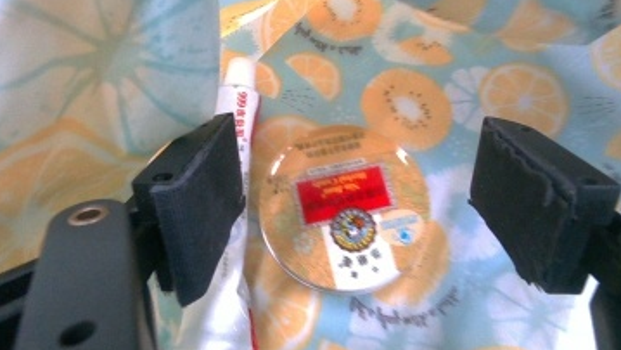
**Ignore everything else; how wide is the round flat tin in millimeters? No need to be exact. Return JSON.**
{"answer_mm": 68}

